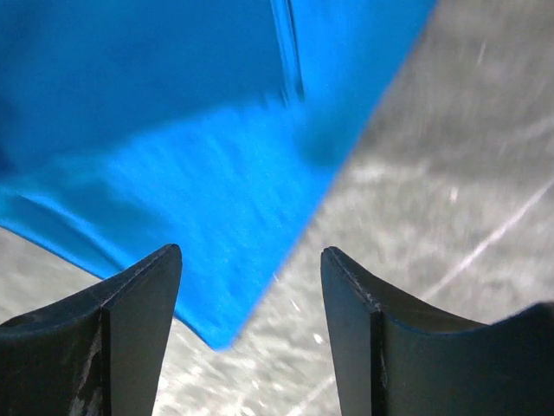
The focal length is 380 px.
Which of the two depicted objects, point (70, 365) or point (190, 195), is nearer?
point (70, 365)

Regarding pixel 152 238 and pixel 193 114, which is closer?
pixel 193 114

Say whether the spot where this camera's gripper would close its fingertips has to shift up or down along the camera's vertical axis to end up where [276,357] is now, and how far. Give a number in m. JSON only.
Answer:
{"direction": "down", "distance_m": 0.092}

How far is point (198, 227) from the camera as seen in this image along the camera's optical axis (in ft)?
0.827

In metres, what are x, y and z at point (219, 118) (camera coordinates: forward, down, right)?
(0.226, -0.054, -0.035)

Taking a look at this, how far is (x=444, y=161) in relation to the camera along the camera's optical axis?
0.212m

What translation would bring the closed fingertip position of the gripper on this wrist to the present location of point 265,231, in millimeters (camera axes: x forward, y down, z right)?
(95, -3, 3)

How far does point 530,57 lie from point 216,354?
10.79 inches

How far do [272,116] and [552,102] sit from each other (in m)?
0.145

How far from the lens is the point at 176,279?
142mm

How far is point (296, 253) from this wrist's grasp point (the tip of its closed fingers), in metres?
0.102

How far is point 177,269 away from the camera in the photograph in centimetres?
14.5

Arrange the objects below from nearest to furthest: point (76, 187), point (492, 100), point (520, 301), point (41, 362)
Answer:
point (41, 362) < point (492, 100) < point (520, 301) < point (76, 187)

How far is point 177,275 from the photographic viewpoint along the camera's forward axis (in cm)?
14.5

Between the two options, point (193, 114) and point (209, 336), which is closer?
point (193, 114)

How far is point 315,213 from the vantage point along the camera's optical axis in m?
0.236

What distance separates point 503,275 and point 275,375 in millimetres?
171

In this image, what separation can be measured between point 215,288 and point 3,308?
210mm

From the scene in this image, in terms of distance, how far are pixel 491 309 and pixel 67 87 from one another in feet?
0.996

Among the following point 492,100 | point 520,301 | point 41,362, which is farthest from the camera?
point 520,301

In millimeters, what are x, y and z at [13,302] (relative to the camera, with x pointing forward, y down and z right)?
(318, 83, -230)

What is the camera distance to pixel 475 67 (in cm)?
19.4

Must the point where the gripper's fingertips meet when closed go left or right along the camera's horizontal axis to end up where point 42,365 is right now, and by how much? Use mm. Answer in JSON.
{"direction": "left", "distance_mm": 26}

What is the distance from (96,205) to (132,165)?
4.3 centimetres

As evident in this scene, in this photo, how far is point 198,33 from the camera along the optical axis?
0.700 feet

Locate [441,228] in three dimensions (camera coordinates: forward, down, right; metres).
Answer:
(0.224, 0.012, 0.097)

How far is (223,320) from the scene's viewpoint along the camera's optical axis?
0.270 metres
